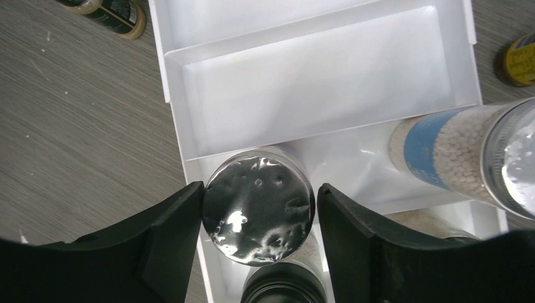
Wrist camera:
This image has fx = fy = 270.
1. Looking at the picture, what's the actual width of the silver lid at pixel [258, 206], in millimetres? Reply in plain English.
The estimated width of the silver lid at pixel [258, 206] is 56 millimetres.
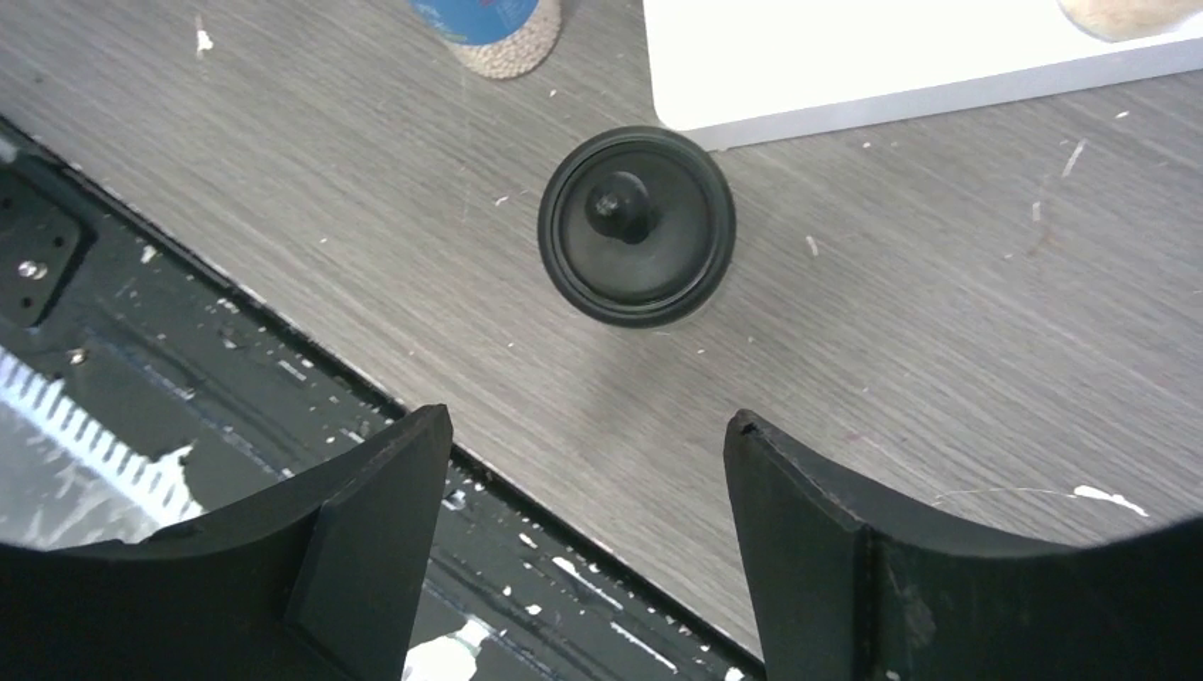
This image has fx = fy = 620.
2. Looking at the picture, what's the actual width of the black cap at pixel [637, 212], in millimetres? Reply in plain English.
The estimated width of the black cap at pixel [637, 212] is 59 millimetres.
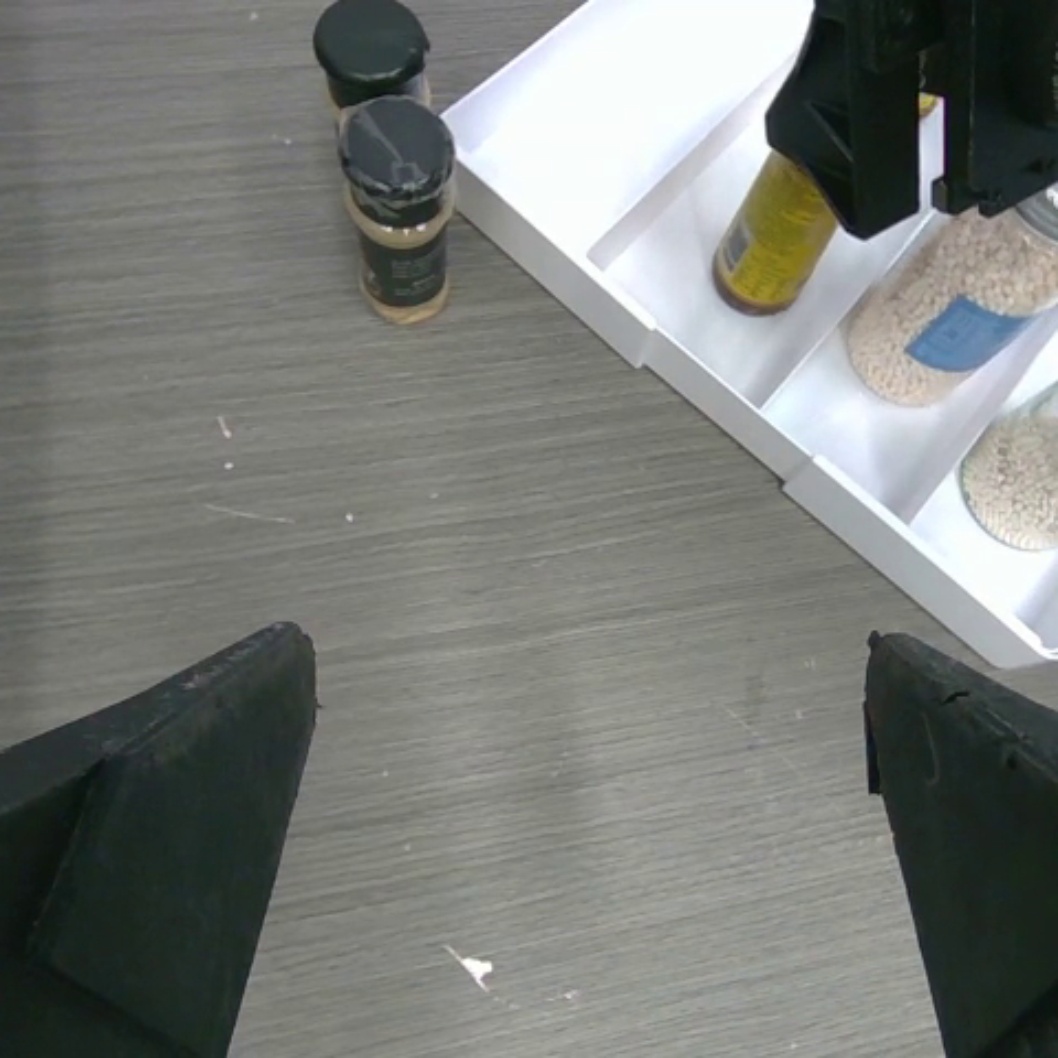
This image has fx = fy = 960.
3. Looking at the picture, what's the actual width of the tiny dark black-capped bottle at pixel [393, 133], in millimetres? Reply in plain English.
The estimated width of the tiny dark black-capped bottle at pixel [393, 133] is 39 millimetres.
